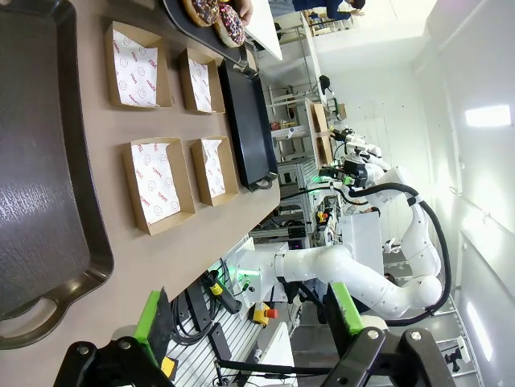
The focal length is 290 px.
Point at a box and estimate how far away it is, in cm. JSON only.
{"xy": [174, 149], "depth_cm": 51.0}
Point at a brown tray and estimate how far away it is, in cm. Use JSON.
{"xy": [56, 255], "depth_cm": 28.2}
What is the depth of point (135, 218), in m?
0.424
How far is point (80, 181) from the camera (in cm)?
31.9
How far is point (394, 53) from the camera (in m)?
3.671
